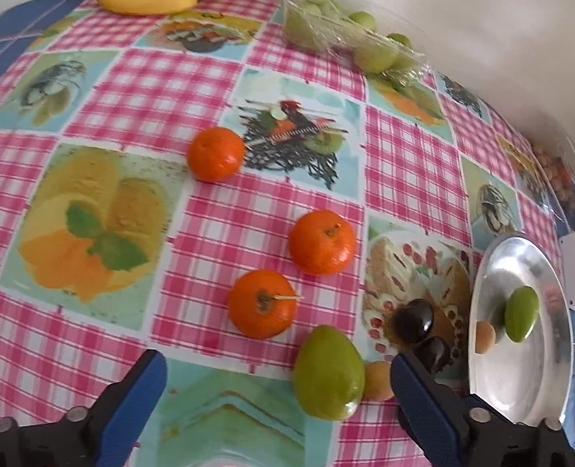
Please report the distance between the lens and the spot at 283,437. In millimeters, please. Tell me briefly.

In this image, the depth of the spot at 283,437 is roughly 142 millimeters.

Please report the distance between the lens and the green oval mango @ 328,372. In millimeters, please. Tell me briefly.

In this image, the depth of the green oval mango @ 328,372 is roughly 135 millimeters.

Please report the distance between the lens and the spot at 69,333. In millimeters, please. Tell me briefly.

In this image, the depth of the spot at 69,333 is roughly 131 millimeters.

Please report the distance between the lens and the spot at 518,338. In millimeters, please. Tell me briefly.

In this image, the depth of the spot at 518,338 is roughly 196 millimeters.

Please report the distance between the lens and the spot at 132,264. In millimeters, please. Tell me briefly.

In this image, the depth of the spot at 132,264 is roughly 159 millimeters.

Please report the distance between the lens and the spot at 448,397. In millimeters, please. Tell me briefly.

In this image, the depth of the spot at 448,397 is roughly 72 millimeters.

